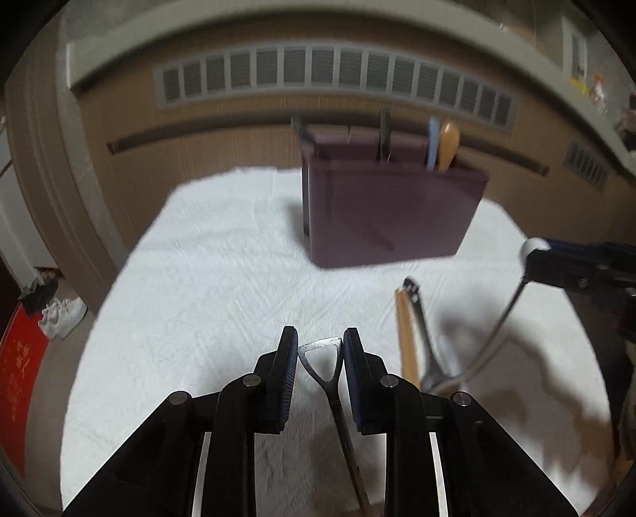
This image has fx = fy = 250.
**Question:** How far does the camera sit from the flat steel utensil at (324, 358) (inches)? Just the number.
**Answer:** 6.8

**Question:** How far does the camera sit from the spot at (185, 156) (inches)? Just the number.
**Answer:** 13.0

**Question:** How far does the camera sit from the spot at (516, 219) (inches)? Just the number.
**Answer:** 15.9

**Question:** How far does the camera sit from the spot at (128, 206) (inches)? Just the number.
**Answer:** 15.0

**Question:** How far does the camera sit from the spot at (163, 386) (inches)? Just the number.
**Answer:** 5.6

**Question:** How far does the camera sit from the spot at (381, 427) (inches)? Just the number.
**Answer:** 2.8

